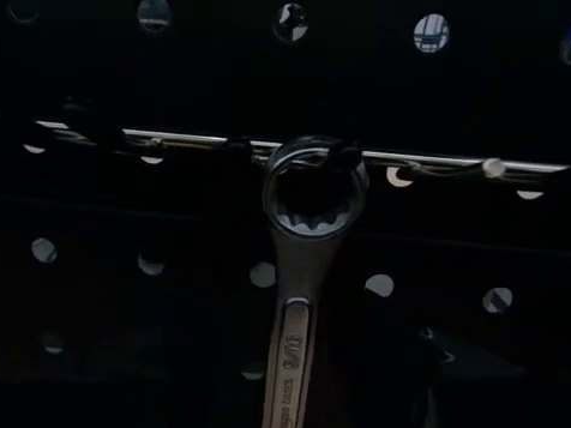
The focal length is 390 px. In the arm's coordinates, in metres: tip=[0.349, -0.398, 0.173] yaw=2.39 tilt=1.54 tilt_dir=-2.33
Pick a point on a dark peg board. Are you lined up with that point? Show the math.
Dark peg board: at (486, 97)
Going straight down, the gripper lands at: (271, 283)
Offset right in the image ~ 0.044 m
Offset up in the image ~ -0.004 m
Image right, in the arm's axes = (cos(yaw), sin(yaw)) = (cos(2.39), sin(2.39)) = (-0.731, 0.683)
Image up, in the arm's axes = (-sin(yaw), cos(yaw)) = (-0.683, -0.731)
Move = offset right * image right + offset up * image up = 0.044 * (-0.731, 0.683) + (-0.004) * (-0.683, -0.731) = (-0.029, 0.033) m
New position = tip + move = (0.349, -0.398) + (-0.029, 0.033) = (0.320, -0.365) m
Distance to move = sqrt((-0.029)**2 + 0.033**2) = 0.044 m
Lined up (within 0.02 m)? 0.044 >= 0.02, so no
